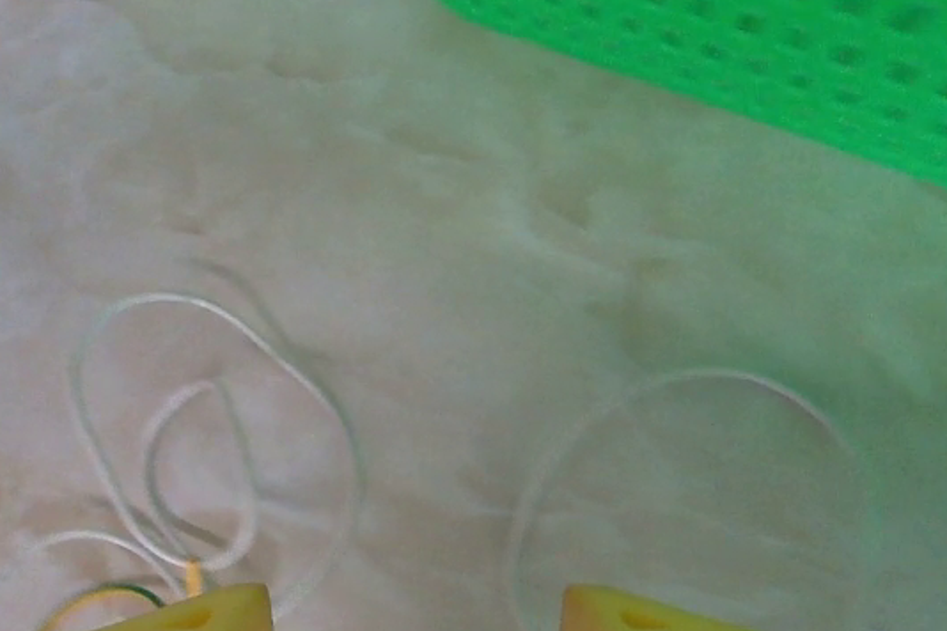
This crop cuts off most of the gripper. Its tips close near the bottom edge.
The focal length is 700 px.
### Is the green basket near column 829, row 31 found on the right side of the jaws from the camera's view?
Yes

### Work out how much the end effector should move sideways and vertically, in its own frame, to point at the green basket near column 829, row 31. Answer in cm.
The gripper should go 5.8 cm right and 7.1 cm up.

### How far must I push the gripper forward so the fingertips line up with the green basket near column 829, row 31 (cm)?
Around 3.8 cm forward.

